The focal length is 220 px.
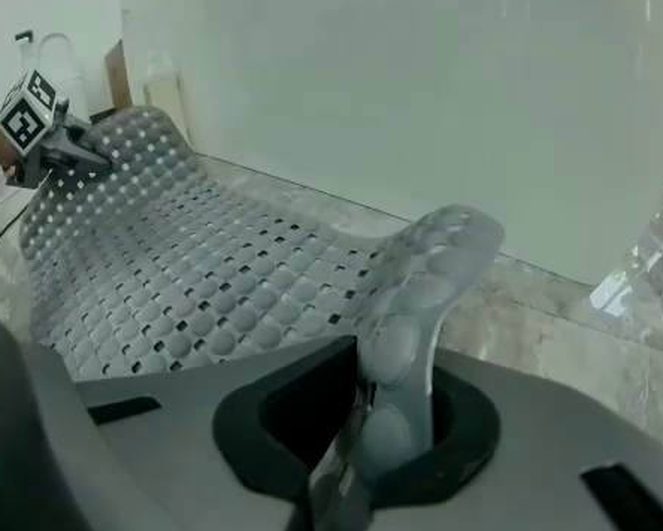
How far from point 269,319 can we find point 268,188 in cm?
25.4

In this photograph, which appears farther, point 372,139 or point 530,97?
point 372,139

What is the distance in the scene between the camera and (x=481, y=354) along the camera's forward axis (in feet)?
0.538

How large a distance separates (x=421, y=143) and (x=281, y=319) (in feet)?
0.757

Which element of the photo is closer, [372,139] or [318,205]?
[372,139]

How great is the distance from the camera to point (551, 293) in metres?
0.193

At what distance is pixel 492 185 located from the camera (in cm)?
19.6

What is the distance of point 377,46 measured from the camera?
0.546 ft

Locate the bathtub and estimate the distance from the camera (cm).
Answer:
(451, 35), 12.2 cm

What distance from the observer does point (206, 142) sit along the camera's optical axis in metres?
0.454

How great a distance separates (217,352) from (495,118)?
324mm

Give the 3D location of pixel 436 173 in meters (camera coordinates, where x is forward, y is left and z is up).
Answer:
(0.225, -0.120, 0.104)

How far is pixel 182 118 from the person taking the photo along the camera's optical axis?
429 mm

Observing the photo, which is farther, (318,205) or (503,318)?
(318,205)

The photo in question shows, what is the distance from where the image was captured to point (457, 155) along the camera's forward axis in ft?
0.649

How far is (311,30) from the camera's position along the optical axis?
0.611ft

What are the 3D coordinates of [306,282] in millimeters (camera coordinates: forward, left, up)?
(219, 24, -17)

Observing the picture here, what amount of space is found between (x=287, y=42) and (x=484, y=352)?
0.420 meters
